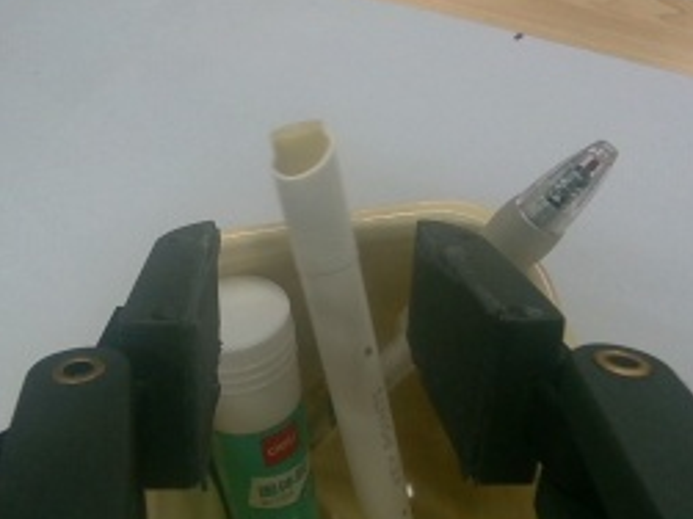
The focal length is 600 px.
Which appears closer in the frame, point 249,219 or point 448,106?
point 249,219

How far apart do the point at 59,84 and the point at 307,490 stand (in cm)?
29.6

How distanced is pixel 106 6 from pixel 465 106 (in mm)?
246

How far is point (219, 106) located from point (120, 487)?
0.29m

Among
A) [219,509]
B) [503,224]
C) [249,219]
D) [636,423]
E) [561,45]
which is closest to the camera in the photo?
[636,423]

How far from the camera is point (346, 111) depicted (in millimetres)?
311

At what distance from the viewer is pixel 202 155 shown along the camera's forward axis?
0.980 ft

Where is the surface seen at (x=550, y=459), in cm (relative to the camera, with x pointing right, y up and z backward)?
(2.6, -2.6, -7.9)

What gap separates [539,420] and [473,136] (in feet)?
0.76

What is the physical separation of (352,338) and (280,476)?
54 millimetres

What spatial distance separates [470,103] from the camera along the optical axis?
0.31 meters

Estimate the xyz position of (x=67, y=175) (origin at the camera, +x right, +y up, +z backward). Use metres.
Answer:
(-0.144, 0.044, -0.295)

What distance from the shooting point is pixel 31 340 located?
0.782ft

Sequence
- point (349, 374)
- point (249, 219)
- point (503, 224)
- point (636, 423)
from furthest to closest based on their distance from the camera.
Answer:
point (249, 219)
point (349, 374)
point (503, 224)
point (636, 423)

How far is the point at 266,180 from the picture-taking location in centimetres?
28.7

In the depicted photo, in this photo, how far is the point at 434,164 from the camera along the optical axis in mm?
286

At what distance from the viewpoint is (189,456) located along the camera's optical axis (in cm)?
7.9

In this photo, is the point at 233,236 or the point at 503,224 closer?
the point at 503,224

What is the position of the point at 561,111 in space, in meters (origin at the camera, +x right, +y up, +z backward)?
(0.102, 0.071, -0.303)

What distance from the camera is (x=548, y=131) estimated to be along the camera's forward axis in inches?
11.67

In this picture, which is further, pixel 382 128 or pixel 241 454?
pixel 382 128

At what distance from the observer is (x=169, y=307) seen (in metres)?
0.08

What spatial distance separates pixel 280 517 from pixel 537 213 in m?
0.10
